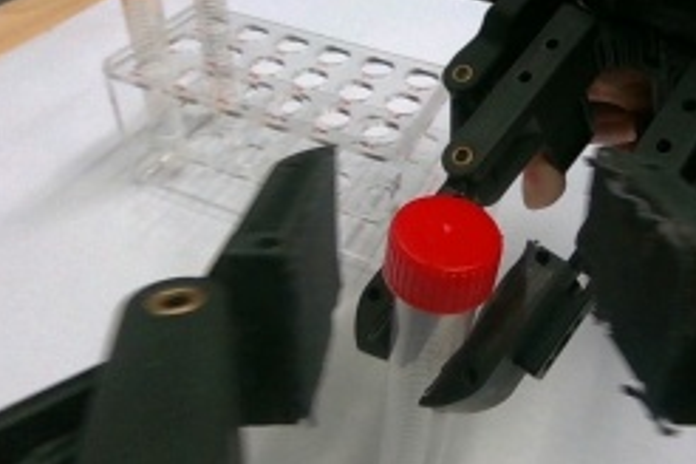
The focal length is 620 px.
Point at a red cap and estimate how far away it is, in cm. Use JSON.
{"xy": [445, 239], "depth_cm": 10.8}
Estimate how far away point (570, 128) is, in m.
0.16
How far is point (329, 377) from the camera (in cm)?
25.0
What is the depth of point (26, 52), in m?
0.42
